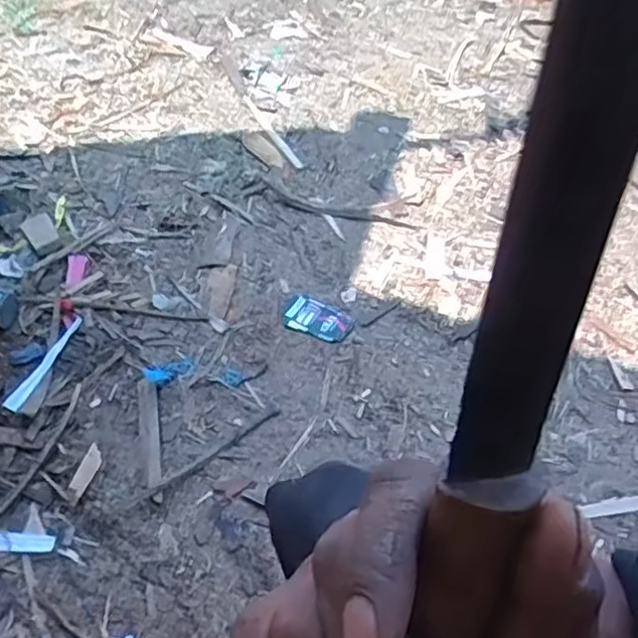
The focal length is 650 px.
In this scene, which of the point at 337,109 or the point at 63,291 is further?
the point at 337,109

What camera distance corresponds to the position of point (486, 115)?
1.468 m

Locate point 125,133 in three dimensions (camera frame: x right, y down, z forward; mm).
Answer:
(-415, -397, 1386)

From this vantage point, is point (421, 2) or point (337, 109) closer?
point (337, 109)

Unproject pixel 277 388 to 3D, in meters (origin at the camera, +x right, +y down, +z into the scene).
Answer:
(-0.063, 0.105, 0.972)

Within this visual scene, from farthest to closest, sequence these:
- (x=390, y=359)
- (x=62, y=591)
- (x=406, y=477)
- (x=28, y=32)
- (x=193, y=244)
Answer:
(x=28, y=32) → (x=193, y=244) → (x=390, y=359) → (x=62, y=591) → (x=406, y=477)

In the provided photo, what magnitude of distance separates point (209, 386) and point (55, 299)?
0.296 meters

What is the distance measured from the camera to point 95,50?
5.405 ft

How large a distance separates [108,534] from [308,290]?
0.500 meters

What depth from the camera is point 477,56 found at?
5.408 feet

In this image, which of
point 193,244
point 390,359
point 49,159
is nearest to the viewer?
point 390,359

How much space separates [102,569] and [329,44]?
142.3 centimetres

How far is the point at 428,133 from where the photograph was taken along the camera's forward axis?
1432 mm

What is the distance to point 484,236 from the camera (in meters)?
1.212

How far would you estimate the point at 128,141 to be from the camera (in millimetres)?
1364

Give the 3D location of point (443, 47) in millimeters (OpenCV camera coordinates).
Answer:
(327, -713, 1703)

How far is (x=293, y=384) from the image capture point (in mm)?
978

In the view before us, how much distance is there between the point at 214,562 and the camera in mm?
808

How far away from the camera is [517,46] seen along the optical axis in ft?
5.441

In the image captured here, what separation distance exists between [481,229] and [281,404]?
0.536 meters

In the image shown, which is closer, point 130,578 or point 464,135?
point 130,578

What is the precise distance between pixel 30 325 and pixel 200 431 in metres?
0.335

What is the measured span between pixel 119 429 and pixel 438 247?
2.087 feet
